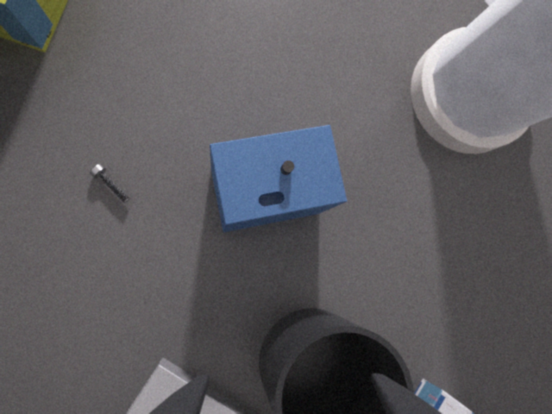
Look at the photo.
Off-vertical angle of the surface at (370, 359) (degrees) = 0 degrees
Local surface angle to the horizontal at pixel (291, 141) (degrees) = 0 degrees
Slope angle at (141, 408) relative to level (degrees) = 0 degrees
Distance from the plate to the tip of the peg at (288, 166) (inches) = 0.3 in
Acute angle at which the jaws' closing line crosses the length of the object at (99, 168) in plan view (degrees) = 46 degrees
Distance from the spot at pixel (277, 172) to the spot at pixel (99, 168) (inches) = 4.6 in
